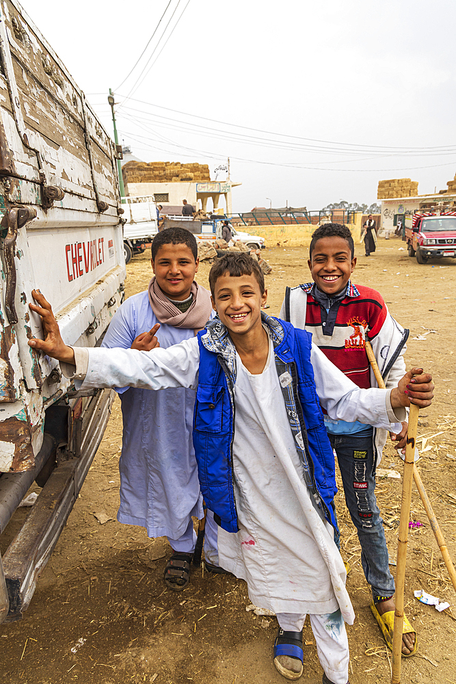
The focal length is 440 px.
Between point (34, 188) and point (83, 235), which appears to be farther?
point (83, 235)

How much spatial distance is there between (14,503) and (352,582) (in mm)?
1811

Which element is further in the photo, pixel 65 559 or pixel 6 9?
pixel 65 559

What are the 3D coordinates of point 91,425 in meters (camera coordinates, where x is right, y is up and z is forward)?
(-0.82, -0.50, 2.64)

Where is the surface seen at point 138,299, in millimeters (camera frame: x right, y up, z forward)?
(-442, 208, 2166)

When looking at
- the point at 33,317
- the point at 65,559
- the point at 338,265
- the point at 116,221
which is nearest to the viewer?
the point at 33,317

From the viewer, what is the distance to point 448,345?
6.34 meters

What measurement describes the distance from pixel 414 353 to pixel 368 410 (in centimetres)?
489

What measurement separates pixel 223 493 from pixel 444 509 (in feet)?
6.69

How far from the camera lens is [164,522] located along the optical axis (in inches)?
90.6

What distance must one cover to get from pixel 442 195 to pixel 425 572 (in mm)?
28377

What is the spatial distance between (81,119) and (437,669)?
3453mm

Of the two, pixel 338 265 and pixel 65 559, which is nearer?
pixel 338 265

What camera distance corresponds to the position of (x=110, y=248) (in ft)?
13.9

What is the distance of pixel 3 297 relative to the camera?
122 centimetres

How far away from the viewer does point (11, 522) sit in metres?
2.95

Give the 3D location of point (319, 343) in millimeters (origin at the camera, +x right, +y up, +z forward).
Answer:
(439, -5, 2102)

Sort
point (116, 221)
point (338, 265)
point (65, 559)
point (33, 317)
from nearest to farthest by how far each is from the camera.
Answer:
point (33, 317)
point (338, 265)
point (65, 559)
point (116, 221)

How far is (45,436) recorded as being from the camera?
1.98 meters

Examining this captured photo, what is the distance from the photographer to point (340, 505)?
309cm

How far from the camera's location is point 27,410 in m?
1.28

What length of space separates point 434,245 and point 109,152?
13223mm

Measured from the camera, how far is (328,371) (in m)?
1.64
